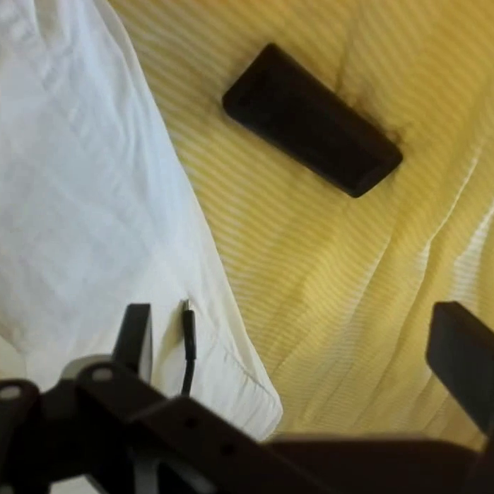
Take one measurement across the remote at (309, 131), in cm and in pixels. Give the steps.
Real size ≈ 5.3 cm
Endpoints: (289, 156), (337, 98)
Size in the image = √((337 - 289)² + (156 - 98)²) = 75 px
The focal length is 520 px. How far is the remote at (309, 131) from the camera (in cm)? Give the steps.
Depth = focal length · real size / size in the image = 520 · 5.3 / 75 = 36.7 cm
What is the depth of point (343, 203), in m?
0.446
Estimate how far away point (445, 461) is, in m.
0.090
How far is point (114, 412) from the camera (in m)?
0.101
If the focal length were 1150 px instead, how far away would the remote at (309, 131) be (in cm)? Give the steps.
Depth = focal length · real size / size in the image = 1150 · 5.3 / 75 = 81.3 cm
